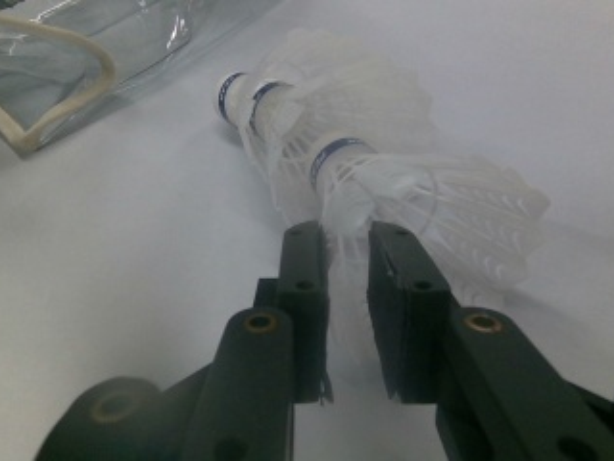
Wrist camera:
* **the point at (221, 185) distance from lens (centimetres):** 18.6
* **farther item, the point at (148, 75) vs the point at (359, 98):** point at (148, 75)
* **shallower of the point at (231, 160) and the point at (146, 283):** point at (146, 283)
